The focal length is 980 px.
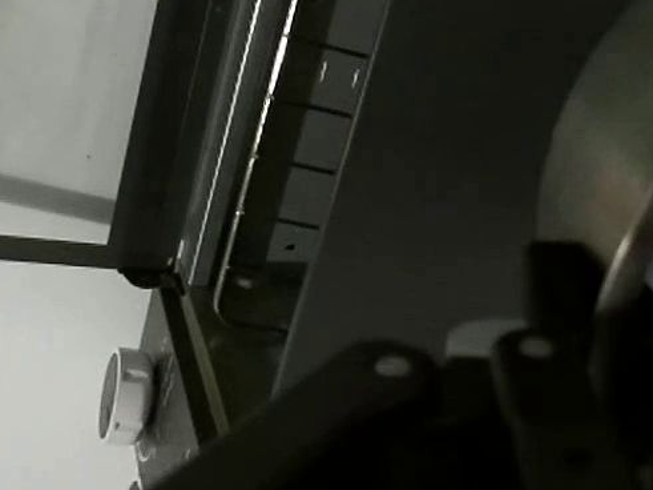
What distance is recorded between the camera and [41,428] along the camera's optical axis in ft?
1.729

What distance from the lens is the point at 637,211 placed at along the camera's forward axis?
0.137 m

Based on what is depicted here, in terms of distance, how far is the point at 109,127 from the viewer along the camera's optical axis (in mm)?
460

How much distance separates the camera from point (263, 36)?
1.310ft

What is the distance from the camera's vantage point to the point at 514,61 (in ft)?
0.829

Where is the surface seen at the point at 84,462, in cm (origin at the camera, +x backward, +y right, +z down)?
(-54.1, -12.9, 11.6)

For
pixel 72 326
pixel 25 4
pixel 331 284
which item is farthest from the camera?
pixel 72 326

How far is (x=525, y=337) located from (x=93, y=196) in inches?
14.69

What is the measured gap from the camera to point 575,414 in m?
0.104

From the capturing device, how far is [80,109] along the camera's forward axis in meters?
0.455

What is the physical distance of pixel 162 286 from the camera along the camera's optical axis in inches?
18.15

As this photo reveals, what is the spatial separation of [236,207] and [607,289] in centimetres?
30.2

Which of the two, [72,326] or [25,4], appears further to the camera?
[72,326]

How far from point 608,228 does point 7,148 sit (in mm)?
368

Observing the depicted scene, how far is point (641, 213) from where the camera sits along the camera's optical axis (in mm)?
136

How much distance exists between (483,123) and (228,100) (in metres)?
0.186

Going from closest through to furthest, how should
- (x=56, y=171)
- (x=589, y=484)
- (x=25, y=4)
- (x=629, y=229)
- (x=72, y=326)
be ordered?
(x=589, y=484) < (x=629, y=229) < (x=25, y=4) < (x=56, y=171) < (x=72, y=326)

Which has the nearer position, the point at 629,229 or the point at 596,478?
the point at 596,478

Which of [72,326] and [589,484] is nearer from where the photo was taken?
[589,484]

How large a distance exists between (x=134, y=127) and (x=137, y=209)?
39mm

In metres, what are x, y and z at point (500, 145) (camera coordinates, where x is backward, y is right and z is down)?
(-0.263, 0.048, -0.027)

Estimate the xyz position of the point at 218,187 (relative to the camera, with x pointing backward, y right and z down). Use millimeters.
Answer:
(-432, -47, -26)

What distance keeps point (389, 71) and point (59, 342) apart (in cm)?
31.0
